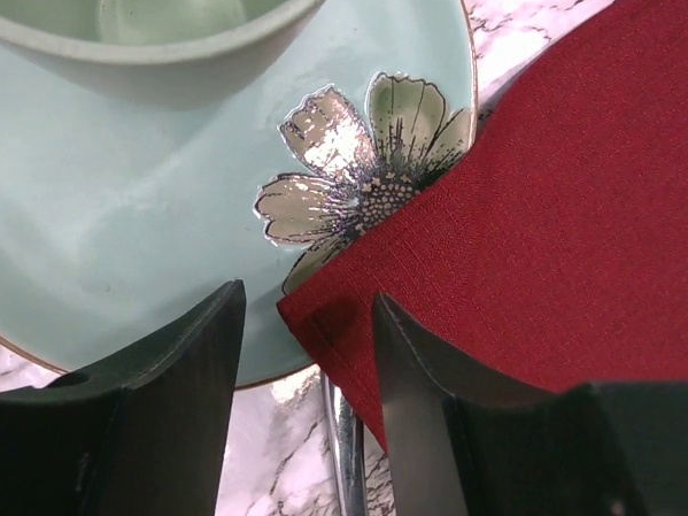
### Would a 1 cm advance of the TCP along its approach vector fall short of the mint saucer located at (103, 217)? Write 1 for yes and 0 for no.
1

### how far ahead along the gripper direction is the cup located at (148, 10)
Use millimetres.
About 75 mm along the axis.

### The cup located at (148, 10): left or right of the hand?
For the cup located at (148, 10), it's left.

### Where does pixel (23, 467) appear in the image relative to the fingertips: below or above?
In the image, pixel (23, 467) is below the fingertips.

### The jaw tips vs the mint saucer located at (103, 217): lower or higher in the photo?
The jaw tips are lower in the photo.

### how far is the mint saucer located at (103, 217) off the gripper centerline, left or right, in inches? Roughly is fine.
Roughly 3 in left.

